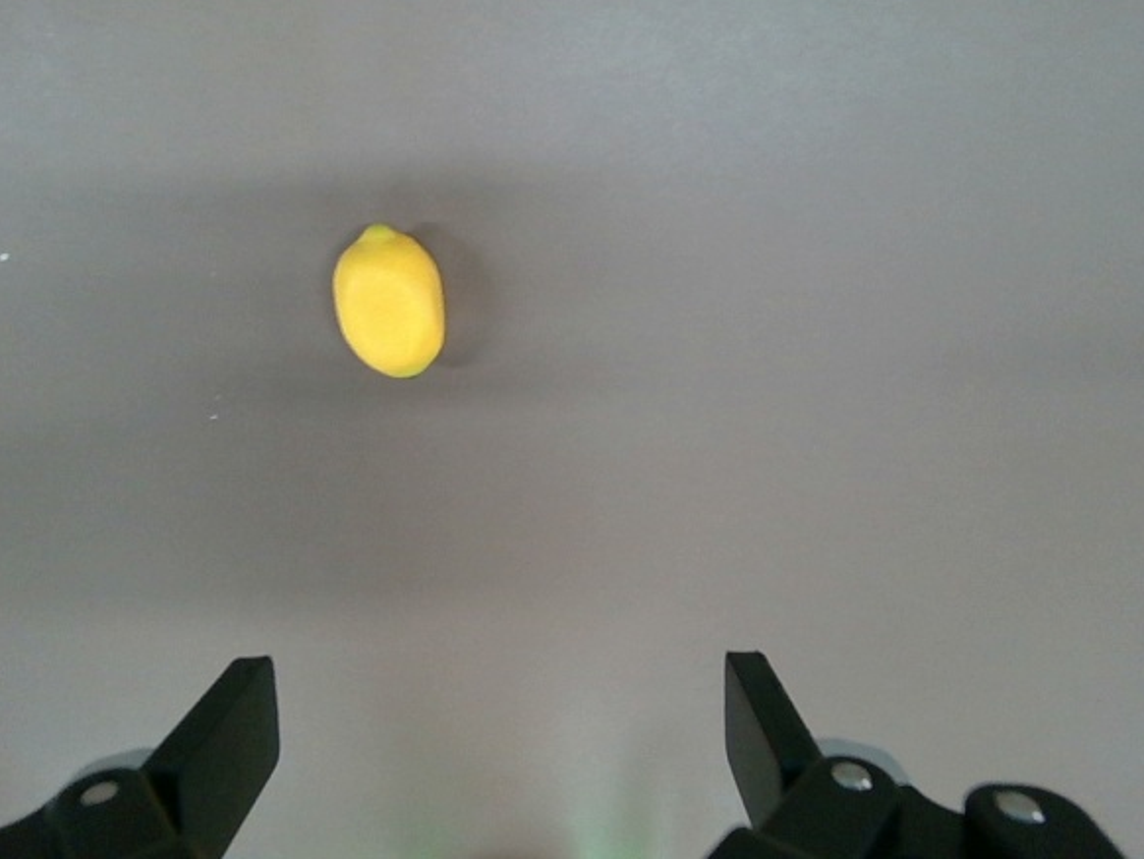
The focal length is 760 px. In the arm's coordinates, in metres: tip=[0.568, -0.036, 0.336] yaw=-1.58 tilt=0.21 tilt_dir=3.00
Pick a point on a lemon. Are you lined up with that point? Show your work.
Lemon: pixel (386, 280)
Spot straight below the gripper: (543, 313)
Offset right in the image ≈ -0.088 m
Offset up in the image ≈ 0.030 m
Image right, in the arm's axes = (cos(yaw), sin(yaw)) = (cos(-1.58), sin(-1.58)) = (-0.009, -1.000)
Image up, in the arm's axes = (-sin(yaw), cos(yaw)) = (1.000, -0.009)
Move = offset right · image right + offset up · image up = -0.088 · (-0.009, -1.000) + 0.030 · (1.000, -0.009) = (0.031, 0.088) m
Goal = tip + move = (0.568, -0.036) + (0.031, 0.088) = (0.599, 0.052) m
Distance to move = √(0.031² + 0.088²) = 0.093 m
Lined up (within 0.02 m)? 0.093 ≥ 0.02, so no
